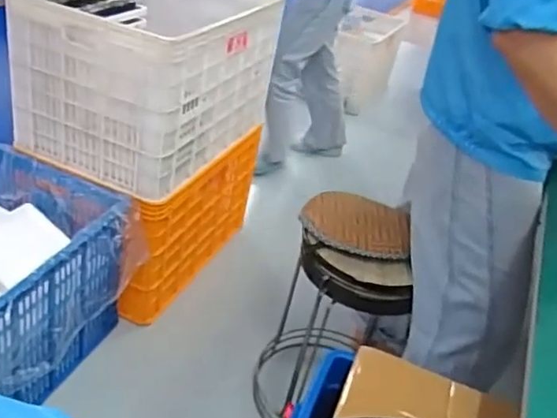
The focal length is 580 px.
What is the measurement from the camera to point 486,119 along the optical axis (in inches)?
37.85

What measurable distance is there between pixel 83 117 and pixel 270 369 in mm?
710

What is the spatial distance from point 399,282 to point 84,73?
805 mm

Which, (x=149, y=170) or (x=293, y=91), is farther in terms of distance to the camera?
(x=293, y=91)

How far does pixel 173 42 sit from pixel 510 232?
722 mm

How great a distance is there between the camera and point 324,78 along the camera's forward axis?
8.061 feet

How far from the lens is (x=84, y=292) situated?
4.229ft

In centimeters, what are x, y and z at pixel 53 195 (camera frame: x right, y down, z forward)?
(-55.2, -3.6, 138.5)

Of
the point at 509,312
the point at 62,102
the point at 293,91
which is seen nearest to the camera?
the point at 509,312

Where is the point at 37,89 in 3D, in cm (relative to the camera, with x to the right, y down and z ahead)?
(-56.1, -27.8, 130.0)

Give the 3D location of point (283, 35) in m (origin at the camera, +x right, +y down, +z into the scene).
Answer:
(0.011, -0.664, 2.183)

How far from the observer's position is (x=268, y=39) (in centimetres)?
161.2

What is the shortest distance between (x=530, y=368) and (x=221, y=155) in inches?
42.24

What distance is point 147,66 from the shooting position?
1176mm

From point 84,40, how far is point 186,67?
9.01 inches

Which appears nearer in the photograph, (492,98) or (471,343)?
(492,98)

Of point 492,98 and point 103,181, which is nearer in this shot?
point 492,98

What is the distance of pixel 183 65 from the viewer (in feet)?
3.981

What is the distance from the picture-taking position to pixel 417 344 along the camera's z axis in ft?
3.765

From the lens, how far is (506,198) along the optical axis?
100.1cm

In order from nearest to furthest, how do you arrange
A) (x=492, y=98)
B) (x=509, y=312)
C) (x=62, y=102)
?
(x=492, y=98), (x=509, y=312), (x=62, y=102)

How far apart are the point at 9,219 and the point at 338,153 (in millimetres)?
1529

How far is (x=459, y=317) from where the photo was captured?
42.40 inches
